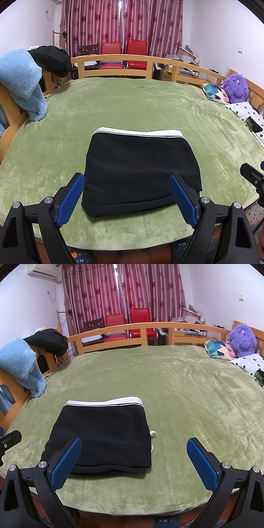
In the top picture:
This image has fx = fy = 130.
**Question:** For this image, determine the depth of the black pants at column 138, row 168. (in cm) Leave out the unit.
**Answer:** 33.2

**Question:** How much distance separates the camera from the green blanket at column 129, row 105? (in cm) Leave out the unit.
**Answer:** 72.4

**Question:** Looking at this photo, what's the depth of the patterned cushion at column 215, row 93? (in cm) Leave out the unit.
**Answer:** 102.0

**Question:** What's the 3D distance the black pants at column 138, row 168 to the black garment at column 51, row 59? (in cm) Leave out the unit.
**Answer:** 85.8

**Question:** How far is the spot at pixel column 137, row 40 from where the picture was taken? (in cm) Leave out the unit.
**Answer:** 184.8

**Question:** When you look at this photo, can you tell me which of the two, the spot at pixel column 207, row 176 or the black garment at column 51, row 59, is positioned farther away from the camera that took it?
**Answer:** black garment at column 51, row 59

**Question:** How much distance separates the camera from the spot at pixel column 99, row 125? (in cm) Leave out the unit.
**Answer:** 55.6

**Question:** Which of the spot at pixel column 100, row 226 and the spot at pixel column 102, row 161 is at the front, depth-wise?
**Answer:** spot at pixel column 100, row 226

